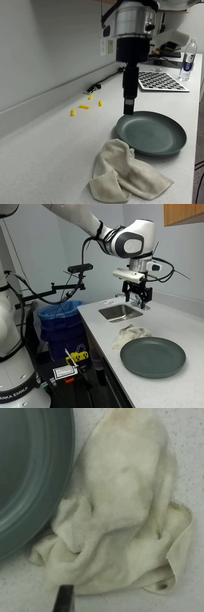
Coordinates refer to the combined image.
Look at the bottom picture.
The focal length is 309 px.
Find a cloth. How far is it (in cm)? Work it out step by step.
Location: (120, 517)
Edge pixels: (90, 594), (168, 438)
Size in pixels = sqrt((168 - 90)^2 + (594 - 438)^2) = 174 px
Real size: about 18.5 cm
Distance from the camera = focal length * real size / size in pixels = 309 * 18.5 / 174 = 32.9 cm
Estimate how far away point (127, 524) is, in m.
0.304
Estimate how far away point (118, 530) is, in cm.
30.9
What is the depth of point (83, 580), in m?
0.318
